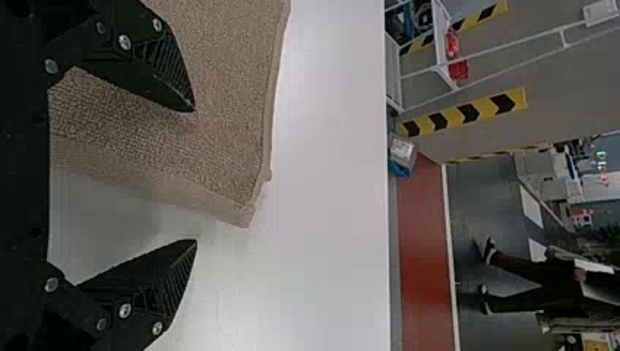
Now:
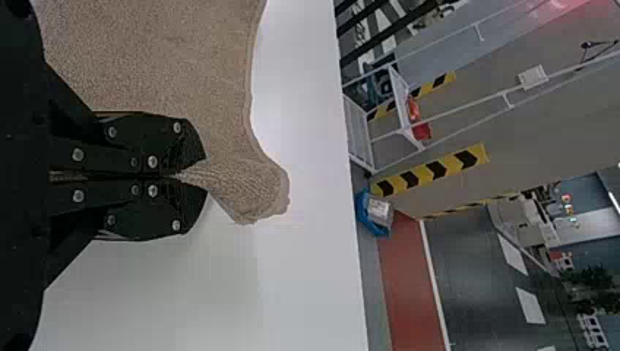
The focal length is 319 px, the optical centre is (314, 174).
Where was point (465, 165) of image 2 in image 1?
[500, 111]
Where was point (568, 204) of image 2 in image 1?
[602, 160]
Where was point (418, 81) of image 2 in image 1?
[463, 11]
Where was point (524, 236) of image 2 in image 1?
[547, 189]
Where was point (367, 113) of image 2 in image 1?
[401, 47]
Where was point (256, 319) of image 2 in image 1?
[284, 241]
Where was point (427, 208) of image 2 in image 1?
[452, 153]
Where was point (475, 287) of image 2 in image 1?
[488, 234]
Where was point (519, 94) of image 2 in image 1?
[580, 30]
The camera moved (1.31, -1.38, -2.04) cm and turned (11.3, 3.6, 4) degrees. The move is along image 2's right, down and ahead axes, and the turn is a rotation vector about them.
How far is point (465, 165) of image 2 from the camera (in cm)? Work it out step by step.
Match in image 1: (500, 111)
Lens distortion: small
Without the rotation = (500, 111) rotated by (-11.3, -3.6, -4) degrees = (468, 164)
Shift in x = 468 - 465 = 3 px, too small to triangulate
Estimated depth: about 196.2 cm
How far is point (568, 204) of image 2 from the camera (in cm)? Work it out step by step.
Match in image 1: (602, 160)
Lens distortion: small
Without the rotation = (602, 160) rotated by (-11.3, -3.6, -4) degrees = (569, 204)
Shift in x = 569 - 568 = 1 px, too small to triangulate
Estimated depth: about 1088.6 cm
